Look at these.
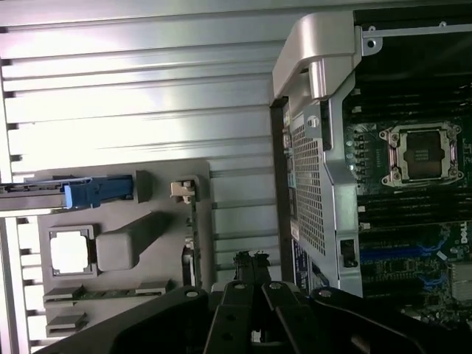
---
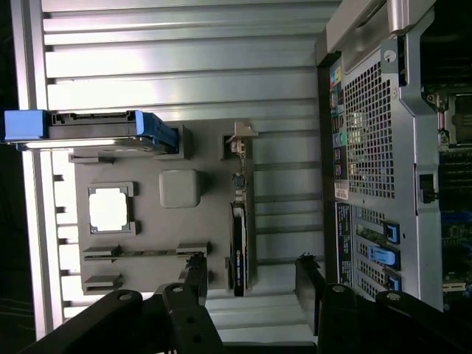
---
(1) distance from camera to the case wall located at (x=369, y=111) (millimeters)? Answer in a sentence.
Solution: The case wall located at (x=369, y=111) sits about 256 mm away.
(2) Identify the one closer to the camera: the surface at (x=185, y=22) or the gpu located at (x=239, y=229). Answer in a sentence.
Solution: I'd say the gpu located at (x=239, y=229).
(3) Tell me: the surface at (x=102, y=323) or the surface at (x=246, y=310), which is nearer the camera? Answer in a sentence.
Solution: It looks like the surface at (x=102, y=323) is nearer.
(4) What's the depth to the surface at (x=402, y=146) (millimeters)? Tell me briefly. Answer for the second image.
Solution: About 208 mm from the camera.
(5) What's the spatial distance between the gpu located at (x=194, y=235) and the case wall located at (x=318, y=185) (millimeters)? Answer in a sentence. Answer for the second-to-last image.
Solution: They're about 133 mm apart.
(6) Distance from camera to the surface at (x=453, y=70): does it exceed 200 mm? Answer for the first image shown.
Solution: yes
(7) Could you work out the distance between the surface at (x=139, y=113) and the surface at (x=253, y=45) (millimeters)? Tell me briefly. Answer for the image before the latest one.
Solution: Close to 167 mm.
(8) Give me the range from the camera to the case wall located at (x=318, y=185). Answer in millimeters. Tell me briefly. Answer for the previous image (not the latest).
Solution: Around 233 mm.
